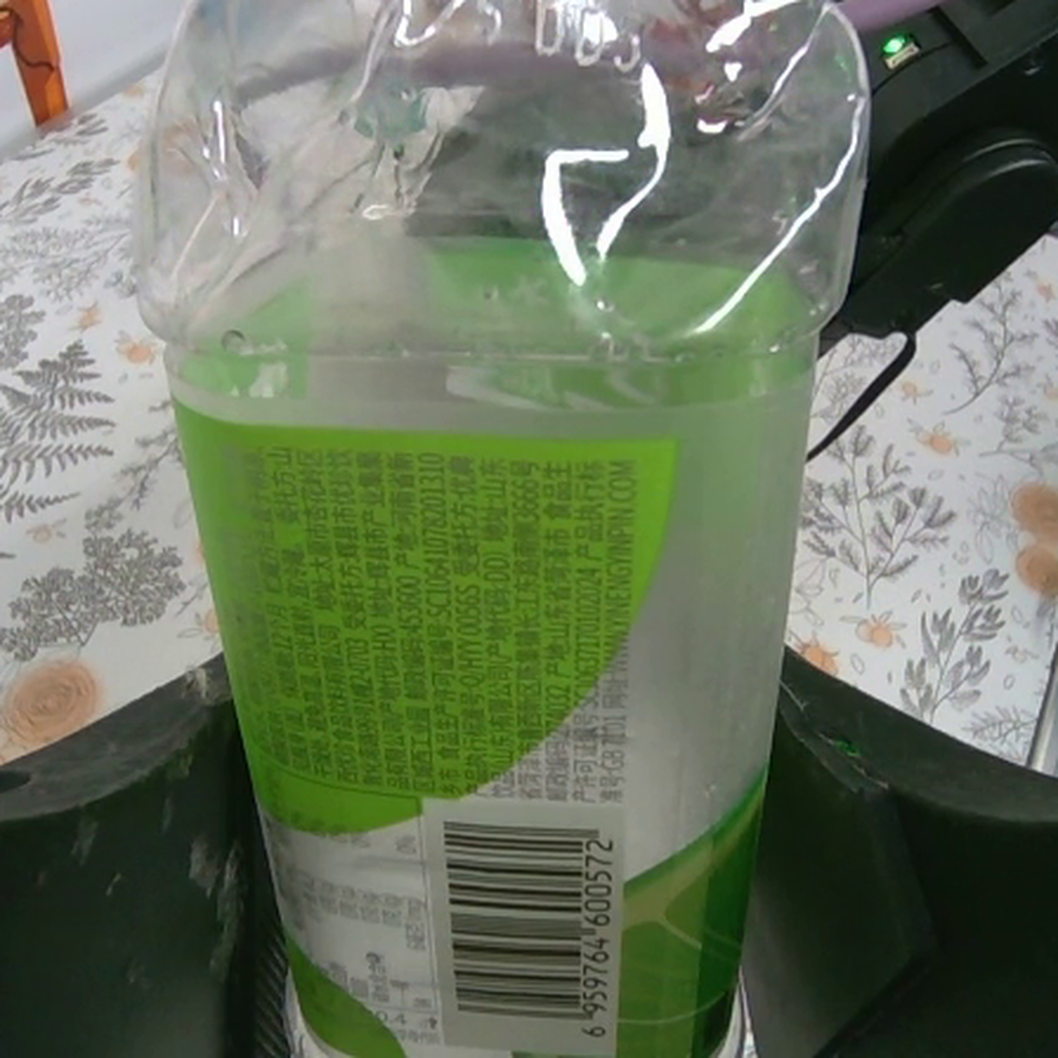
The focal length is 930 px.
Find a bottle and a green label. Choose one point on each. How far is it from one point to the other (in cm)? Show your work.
Bottle: pixel (494, 232), depth ≈ 6.4 cm
Green label: pixel (430, 591), depth ≈ 7.0 cm
Offset in the image plane ≈ 2.6 cm
Depth offset = 7.0 − 6.4 = 0.6 cm
Total distance = √(offset in the image plane² + depth offset²) = √(2.6² + 0.6²) = 2.7 cm
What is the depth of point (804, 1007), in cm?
8.5
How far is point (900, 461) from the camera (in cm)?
51.4
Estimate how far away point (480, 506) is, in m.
0.07
